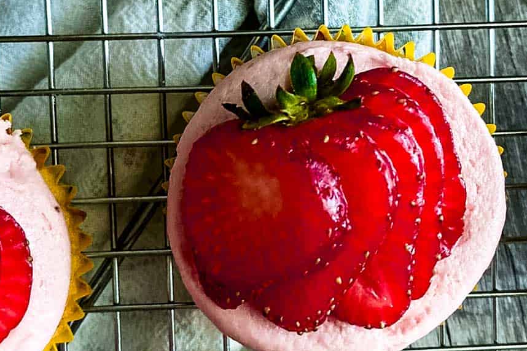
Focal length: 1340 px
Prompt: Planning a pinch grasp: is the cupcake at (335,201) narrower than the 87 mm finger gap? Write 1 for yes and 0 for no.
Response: 1

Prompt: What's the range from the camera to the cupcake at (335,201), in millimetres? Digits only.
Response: 259

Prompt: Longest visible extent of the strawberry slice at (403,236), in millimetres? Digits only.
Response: 47

